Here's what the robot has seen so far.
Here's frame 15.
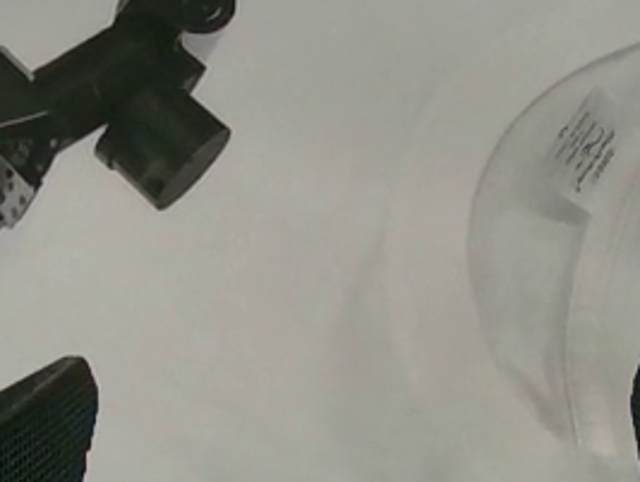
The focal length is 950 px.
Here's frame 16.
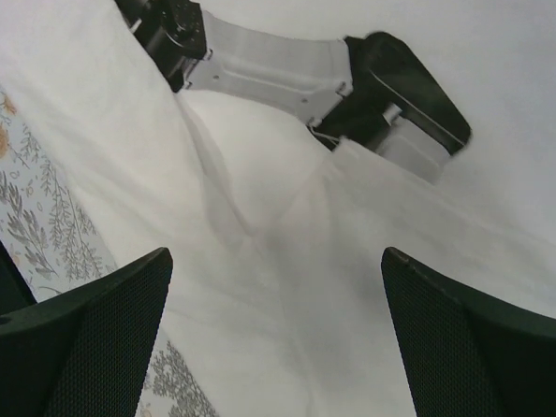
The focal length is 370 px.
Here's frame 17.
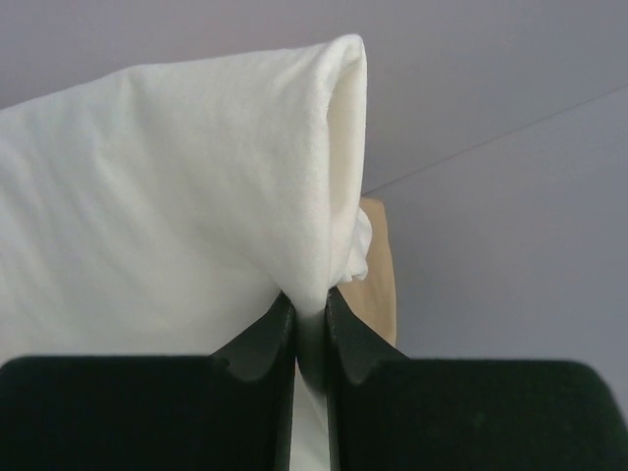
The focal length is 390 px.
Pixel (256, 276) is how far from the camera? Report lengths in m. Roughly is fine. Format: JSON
{"answer_m": 0.16}
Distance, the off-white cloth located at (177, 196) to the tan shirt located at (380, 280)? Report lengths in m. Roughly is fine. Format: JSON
{"answer_m": 0.24}
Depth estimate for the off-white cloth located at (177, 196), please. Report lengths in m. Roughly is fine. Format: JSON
{"answer_m": 0.16}
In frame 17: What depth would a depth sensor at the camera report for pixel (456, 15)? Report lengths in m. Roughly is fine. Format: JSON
{"answer_m": 0.25}
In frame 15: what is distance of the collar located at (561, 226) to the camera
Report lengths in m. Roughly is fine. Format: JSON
{"answer_m": 0.29}
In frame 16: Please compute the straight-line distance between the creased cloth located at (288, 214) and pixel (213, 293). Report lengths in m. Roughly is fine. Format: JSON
{"answer_m": 0.07}
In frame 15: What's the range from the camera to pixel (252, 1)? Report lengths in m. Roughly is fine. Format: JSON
{"answer_m": 0.34}
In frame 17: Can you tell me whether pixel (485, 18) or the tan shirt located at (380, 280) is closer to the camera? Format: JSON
{"answer": "pixel (485, 18)"}
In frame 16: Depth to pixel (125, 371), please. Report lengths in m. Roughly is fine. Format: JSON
{"answer_m": 0.11}
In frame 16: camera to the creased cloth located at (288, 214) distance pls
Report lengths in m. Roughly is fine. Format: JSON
{"answer_m": 0.21}
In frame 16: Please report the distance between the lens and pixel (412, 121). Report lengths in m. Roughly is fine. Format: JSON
{"answer_m": 0.18}
